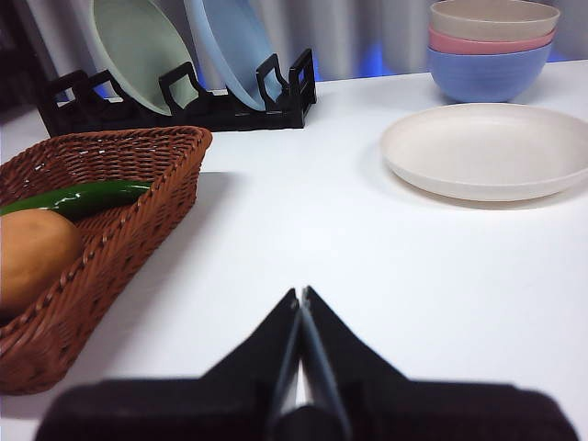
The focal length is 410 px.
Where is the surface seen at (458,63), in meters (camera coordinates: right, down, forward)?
(0.190, -0.188, 0.504)

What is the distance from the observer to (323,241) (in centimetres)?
34.6

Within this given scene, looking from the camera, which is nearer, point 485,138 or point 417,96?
point 485,138

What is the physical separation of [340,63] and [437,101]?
238mm

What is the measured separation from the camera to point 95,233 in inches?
14.59

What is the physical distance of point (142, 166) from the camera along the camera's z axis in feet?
1.434

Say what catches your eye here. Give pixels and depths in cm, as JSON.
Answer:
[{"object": "green cucumber", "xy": [77, 198], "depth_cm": 37.8}, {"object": "basket", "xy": [129, 220], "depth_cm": 28.3}, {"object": "potato", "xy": [31, 253], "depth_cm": 26.3}]

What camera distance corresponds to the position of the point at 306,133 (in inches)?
22.19

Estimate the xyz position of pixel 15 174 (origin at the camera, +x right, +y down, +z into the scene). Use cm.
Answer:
(-27.4, -4.3, 39.8)

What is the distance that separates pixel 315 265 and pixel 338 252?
0.024 meters

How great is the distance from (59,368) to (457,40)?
50.6cm

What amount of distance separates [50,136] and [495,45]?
2.128 feet

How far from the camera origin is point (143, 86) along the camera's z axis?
0.600 m

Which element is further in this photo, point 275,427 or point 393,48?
point 393,48

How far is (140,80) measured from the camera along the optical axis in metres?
0.600

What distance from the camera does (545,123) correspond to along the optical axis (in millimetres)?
437

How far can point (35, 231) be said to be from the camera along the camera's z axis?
0.276 meters

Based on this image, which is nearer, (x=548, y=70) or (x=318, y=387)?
(x=318, y=387)
